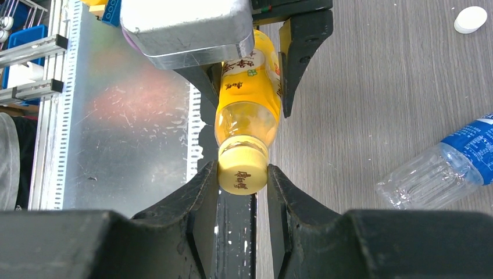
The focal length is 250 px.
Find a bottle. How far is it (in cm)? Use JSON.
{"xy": [249, 107], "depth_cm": 17.0}
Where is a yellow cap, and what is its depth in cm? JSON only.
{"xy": [242, 176], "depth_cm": 14.0}
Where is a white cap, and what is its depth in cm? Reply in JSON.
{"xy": [473, 15], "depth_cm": 32.7}
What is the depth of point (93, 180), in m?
0.551
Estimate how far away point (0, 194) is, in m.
0.740
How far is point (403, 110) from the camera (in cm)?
35.7
